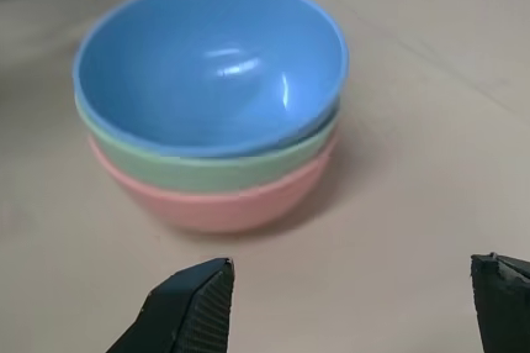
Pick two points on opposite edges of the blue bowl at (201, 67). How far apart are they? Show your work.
True size ≈ 13.3 cm
Opposite edges: (74, 67), (348, 67)
Apparent size = 348 - 74 = 274 px
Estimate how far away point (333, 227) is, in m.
0.281
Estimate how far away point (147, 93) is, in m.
0.279
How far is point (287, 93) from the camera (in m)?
0.291
